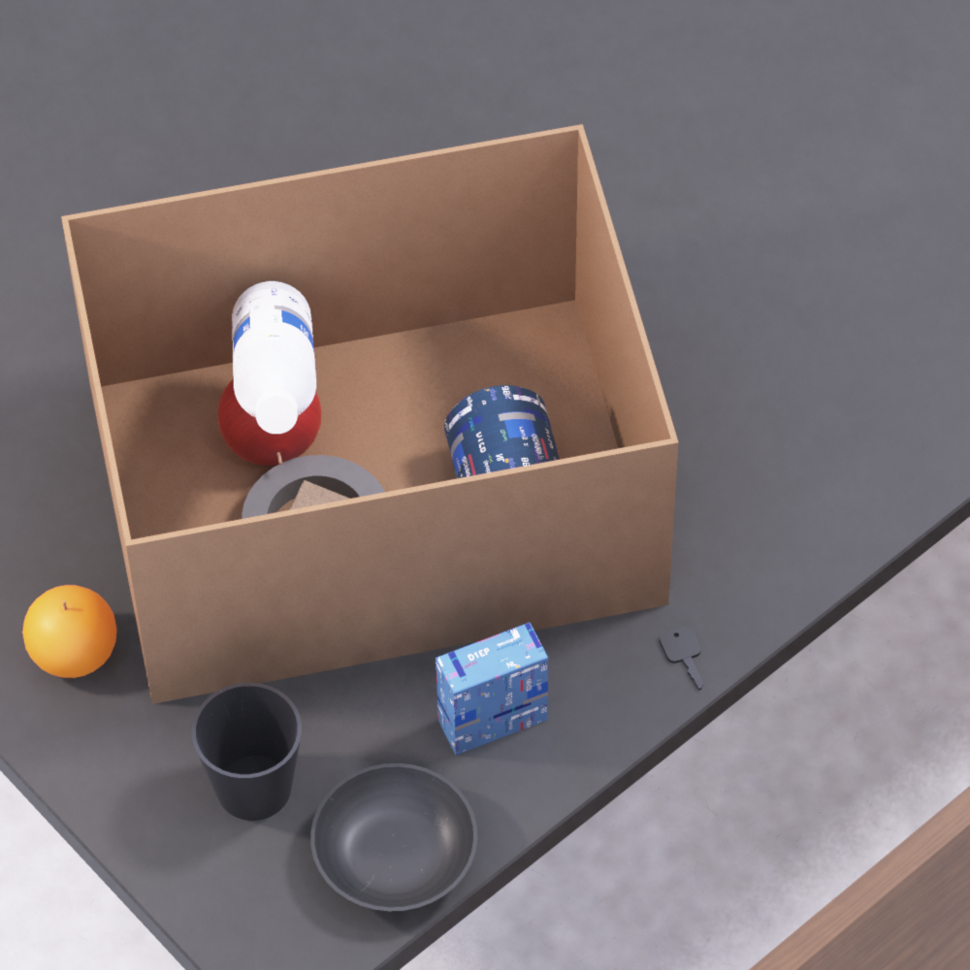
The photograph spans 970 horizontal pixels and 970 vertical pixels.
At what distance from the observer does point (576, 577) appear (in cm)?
275.4

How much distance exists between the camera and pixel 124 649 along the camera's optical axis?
279.8cm

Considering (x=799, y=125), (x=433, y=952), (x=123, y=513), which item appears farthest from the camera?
(x=433, y=952)

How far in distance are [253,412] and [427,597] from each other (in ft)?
0.615

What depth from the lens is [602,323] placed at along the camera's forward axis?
2.852 meters

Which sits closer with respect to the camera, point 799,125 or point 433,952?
point 799,125

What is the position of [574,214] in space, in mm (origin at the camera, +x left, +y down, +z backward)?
(-70, -211, -2880)

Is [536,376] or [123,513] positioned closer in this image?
[123,513]

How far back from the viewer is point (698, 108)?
3.087 metres

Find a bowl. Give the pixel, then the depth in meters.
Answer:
[394, 837], 2.702 meters

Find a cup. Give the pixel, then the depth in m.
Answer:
(248,748), 2.734 m

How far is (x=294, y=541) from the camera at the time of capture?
2.631 m

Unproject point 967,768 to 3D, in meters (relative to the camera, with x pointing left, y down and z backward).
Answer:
(-0.477, 0.280, -3.636)

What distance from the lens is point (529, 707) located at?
273.2cm

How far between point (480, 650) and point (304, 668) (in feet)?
0.530

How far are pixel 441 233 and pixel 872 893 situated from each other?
73.1 centimetres

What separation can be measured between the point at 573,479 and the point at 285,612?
24.0 cm

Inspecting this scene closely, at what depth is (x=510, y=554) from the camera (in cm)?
270.7

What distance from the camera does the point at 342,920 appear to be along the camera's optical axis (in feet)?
8.758
